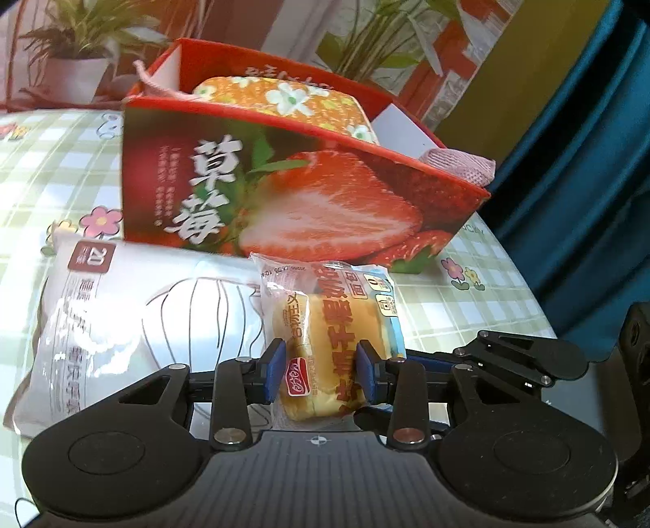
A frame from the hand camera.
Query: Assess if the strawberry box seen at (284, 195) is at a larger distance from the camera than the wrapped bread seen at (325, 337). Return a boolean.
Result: True
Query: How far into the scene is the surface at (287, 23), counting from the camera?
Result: 356 millimeters from the camera.
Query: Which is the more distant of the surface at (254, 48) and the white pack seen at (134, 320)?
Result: My answer is the surface at (254, 48).
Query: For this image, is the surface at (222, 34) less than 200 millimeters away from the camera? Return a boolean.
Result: False
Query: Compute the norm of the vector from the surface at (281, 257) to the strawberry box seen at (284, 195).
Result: ~63 millimeters
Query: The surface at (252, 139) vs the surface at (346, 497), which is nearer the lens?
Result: The surface at (346, 497), by the look of it.
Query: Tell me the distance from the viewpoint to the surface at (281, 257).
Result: Somewhere near 244 millimeters.
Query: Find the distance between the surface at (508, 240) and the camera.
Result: Depth: 657 millimeters.
